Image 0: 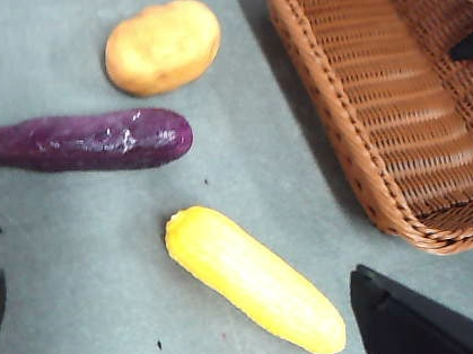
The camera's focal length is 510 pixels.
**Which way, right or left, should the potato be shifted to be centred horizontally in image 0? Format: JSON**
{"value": "right"}

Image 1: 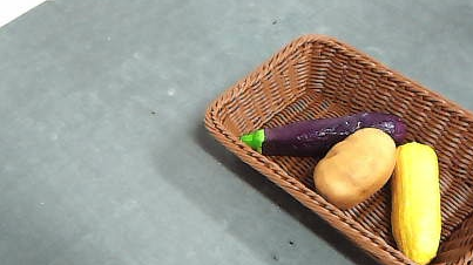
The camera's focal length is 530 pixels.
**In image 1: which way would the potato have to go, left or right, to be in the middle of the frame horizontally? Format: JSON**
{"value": "left"}

